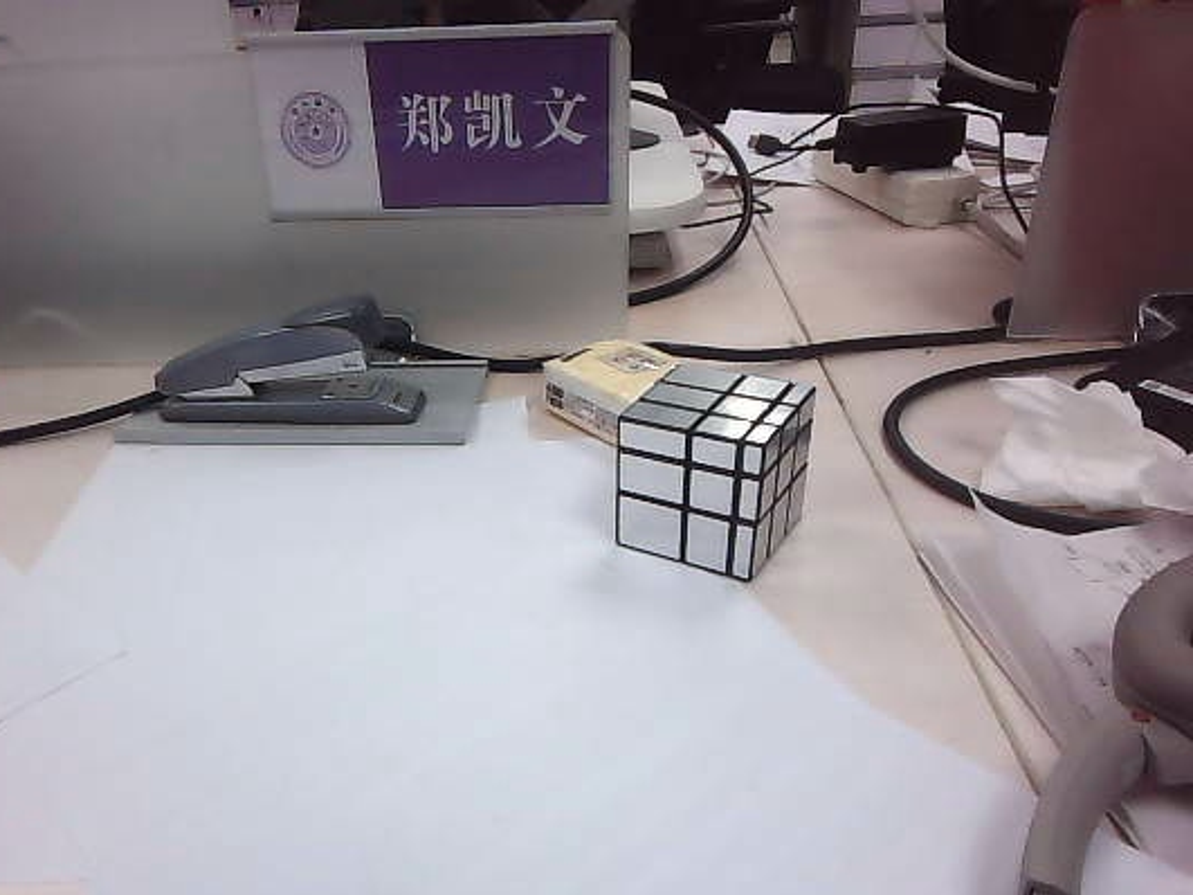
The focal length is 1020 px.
Query: Determine whether the silver cube is narrower than 3.5 cm.
Result: No
